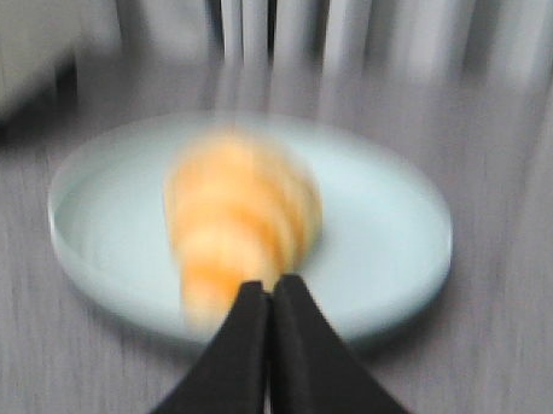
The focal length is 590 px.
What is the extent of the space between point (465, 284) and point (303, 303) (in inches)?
8.71

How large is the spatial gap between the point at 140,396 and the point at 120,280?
0.218 feet

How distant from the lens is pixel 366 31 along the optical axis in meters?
0.67

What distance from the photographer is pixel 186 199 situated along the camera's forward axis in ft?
0.93

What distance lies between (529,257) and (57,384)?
24.6 centimetres

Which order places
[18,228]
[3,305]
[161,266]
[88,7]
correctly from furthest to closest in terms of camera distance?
[88,7] > [18,228] > [161,266] > [3,305]

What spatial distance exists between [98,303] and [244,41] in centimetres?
47.4

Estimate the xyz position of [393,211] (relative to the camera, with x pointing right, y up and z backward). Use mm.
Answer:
(67, -3, -341)

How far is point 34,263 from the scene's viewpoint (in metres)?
0.29

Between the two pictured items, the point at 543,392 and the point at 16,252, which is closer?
the point at 543,392

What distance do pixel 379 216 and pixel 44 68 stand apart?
0.855 feet

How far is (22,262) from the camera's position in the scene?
28.9cm

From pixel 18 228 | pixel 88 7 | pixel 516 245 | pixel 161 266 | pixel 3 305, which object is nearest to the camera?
pixel 3 305

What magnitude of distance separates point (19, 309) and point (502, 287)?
0.23 m

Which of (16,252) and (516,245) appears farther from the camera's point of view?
(516,245)

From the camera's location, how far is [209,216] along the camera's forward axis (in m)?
0.27

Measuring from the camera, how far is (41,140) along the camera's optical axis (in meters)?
0.41

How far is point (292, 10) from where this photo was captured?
2.128ft

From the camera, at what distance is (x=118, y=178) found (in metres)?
0.34

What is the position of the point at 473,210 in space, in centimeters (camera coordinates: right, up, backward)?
(12.5, -0.2, -37.5)

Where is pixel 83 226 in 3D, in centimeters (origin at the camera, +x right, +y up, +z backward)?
(-9.7, -0.9, -29.9)

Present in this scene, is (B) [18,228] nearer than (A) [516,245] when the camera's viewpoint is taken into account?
Yes

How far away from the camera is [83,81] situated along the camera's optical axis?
0.54 m
